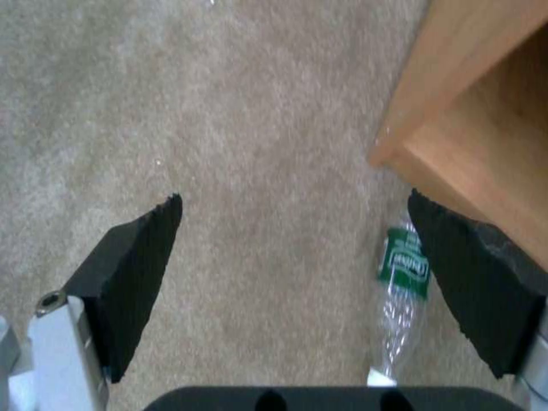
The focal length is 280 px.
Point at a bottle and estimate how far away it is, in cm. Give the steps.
Position in the image: (404, 269)
Edge pixels: (381, 298), (425, 304)
Apparent size = sqrt((425 - 381)^2 + (304 - 298)^2) = 44 px
True size ≈ 5.2 cm
Distance from the camera = focal length * true size / apparent size = 280 * 5.2 / 44 = 33.1 cm
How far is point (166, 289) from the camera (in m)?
0.354
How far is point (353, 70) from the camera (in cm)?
43.0
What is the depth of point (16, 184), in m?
0.353
